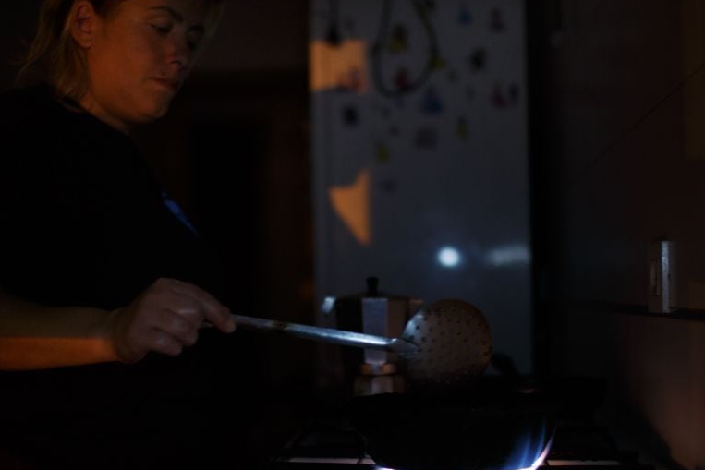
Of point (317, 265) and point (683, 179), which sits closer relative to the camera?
point (683, 179)

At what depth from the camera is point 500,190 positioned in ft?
6.92

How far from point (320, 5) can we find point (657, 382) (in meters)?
1.51

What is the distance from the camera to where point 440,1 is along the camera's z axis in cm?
213

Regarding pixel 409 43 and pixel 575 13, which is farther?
pixel 409 43

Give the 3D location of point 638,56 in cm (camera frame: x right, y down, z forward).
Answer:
(39, -24, 104)

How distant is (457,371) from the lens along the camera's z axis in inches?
36.7

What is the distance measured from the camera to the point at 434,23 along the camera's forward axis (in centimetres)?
213

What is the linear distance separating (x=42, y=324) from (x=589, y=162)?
3.77 feet

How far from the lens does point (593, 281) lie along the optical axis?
1469 millimetres

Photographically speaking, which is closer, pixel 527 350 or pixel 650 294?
pixel 650 294

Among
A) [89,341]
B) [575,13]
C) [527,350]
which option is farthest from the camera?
[527,350]

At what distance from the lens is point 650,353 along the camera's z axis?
1.03 meters

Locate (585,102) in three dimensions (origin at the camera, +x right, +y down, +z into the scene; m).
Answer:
(0.47, -0.27, 1.53)

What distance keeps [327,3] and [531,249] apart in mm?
915

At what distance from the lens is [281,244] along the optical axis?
14.6 ft

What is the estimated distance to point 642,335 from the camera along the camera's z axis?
3.51ft

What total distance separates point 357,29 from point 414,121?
32 cm

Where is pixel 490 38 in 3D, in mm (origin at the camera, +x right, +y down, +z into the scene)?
(386, -554, 2126)

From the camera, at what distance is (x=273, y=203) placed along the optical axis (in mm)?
4517

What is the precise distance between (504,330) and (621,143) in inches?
37.7

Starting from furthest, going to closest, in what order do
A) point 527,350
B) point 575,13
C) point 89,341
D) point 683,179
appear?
1. point 527,350
2. point 575,13
3. point 683,179
4. point 89,341

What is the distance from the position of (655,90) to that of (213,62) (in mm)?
3001
